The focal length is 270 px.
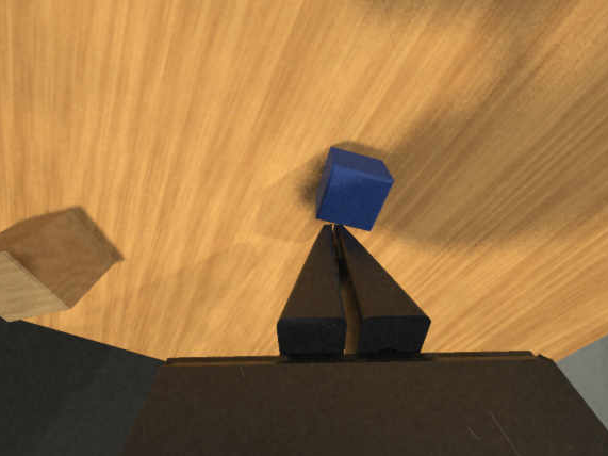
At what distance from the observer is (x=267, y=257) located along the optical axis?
0.175 m

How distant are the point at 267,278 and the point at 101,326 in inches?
5.77

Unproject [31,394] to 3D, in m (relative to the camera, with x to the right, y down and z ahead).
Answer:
(-0.383, 0.234, 0.398)

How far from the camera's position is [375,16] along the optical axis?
10.4 cm

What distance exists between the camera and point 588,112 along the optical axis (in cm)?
11.9

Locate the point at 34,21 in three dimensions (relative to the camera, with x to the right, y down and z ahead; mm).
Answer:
(-109, -83, 111)

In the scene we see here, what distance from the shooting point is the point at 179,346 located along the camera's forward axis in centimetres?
23.3

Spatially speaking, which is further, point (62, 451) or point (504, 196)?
point (62, 451)

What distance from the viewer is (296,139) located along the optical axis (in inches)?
5.20

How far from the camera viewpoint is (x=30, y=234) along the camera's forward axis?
13.8 centimetres

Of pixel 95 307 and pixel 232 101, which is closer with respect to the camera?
pixel 232 101

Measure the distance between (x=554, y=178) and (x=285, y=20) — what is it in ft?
0.505

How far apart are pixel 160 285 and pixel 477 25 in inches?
8.91

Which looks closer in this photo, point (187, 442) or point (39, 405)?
point (187, 442)

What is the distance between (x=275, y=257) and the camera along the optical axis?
0.573 feet

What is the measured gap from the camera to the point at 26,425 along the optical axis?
375 millimetres

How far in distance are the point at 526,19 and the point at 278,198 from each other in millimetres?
131
